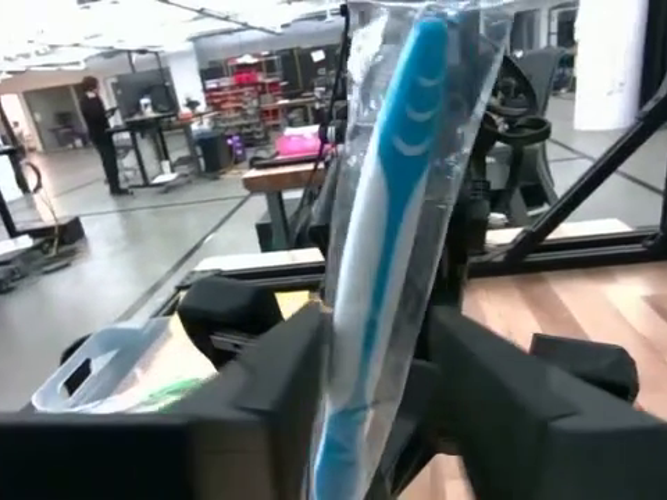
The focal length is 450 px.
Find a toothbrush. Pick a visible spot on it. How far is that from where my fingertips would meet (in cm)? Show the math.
Where the fingertips would meet: pixel (381, 332), depth: about 11.0 cm
Toothbrush: pixel (386, 207), depth: about 10.1 cm
Forward = object depth - fingertip depth = 10.1 - 11.0 = -0.9 cm
Right of the fingertips: about 0.1 cm
Down from the fingertips: about -3.0 cm
Straight-line distance = sqrt(forward^2 + right^2 + down^2) = sqrt((-0.9)^2 + 0.1^2 + (-3.0)^2) = 3.1 cm
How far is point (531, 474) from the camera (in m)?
0.064
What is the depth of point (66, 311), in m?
3.163
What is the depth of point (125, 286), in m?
3.436
